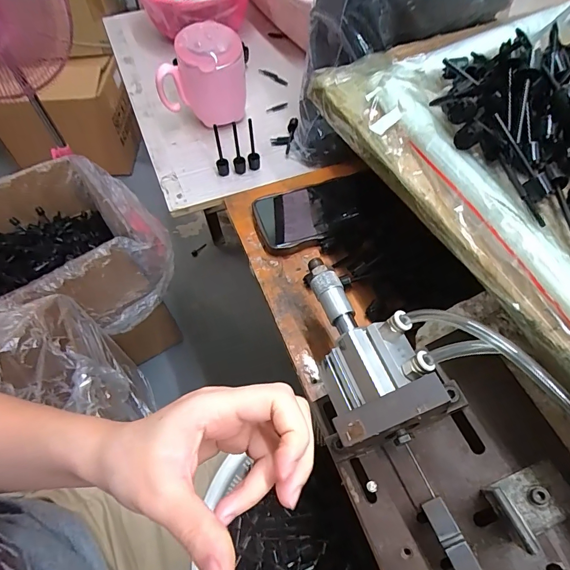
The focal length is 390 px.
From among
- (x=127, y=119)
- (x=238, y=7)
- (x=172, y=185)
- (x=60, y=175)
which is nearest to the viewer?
(x=172, y=185)

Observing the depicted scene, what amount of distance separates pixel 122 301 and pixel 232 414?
30.36 inches

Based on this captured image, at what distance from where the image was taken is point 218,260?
1.353 m

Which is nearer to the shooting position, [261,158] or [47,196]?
[261,158]

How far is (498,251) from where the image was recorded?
0.240 meters

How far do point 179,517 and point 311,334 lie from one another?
0.753 feet

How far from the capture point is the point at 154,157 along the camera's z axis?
53.4 centimetres

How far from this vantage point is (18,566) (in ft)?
0.733

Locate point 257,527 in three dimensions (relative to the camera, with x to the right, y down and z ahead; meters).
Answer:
(-0.034, 0.310, 0.456)

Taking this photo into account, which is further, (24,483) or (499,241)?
(24,483)

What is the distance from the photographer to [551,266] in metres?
0.222

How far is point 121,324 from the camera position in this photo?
853mm

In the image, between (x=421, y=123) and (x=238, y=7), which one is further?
(x=238, y=7)

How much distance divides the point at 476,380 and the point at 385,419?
12.3 centimetres

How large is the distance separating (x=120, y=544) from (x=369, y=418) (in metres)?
0.327

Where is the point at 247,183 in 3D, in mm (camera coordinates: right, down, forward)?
(-47, -120, 503)

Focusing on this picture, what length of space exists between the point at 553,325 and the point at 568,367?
2.4cm

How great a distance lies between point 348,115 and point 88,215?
3.005 feet

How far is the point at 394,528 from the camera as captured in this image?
0.837 feet

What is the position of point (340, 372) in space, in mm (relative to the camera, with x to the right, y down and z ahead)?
(41, 68, 283)

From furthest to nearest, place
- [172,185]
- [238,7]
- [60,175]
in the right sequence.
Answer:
1. [60,175]
2. [238,7]
3. [172,185]

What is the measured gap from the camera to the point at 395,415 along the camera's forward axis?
0.226 m

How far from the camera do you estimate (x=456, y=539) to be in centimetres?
21.8
